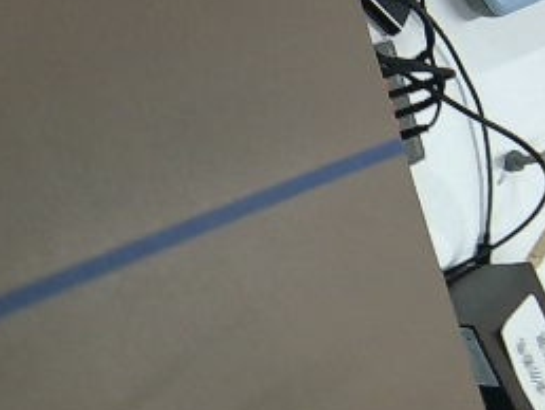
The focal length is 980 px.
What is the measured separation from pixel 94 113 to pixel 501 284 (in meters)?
0.368

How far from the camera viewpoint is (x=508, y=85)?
0.837m

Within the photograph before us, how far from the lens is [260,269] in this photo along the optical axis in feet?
1.752

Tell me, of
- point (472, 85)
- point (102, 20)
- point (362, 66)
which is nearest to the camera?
point (102, 20)

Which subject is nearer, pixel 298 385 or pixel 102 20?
pixel 102 20

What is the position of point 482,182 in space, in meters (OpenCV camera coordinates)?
(0.168, -0.018, 0.807)

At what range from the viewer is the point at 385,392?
582 millimetres

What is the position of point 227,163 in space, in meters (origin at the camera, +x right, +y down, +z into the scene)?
(-0.025, -0.022, 0.527)

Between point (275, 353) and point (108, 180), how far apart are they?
0.136 m

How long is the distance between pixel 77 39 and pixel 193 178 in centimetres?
9.4

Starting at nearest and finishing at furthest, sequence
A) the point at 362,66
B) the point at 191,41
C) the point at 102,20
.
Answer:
the point at 102,20 → the point at 191,41 → the point at 362,66

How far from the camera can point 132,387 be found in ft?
1.565

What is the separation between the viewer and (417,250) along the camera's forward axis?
0.609 m

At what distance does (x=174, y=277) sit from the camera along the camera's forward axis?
49.9 centimetres

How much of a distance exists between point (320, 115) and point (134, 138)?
12.6 cm

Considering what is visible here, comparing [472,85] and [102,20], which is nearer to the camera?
[102,20]

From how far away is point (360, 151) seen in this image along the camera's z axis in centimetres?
58.8

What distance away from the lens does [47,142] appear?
0.462 metres

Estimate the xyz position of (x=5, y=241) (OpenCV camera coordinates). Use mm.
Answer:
(-124, 17, 443)

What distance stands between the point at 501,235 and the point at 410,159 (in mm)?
127

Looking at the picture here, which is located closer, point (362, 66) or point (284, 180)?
point (284, 180)

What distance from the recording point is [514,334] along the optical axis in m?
0.713
